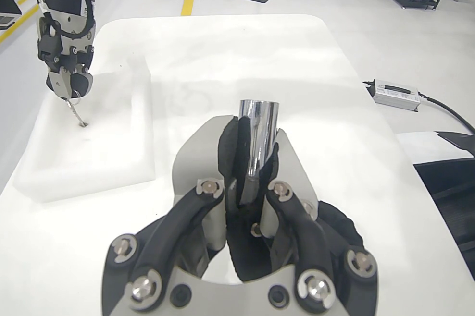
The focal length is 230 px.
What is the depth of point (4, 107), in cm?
133.8
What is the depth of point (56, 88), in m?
0.31
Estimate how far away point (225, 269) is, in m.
0.25
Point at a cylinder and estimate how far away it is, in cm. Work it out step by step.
Position in the image: (262, 114)
Edge pixels: (249, 202), (260, 100)
Apparent size = √((260 − 249)² + (202 − 100)²) = 103 px
Real size ≈ 4.9 cm
Depth = focal length × real size / apparent size = 230 × 4.9 / 103 = 10.9 cm
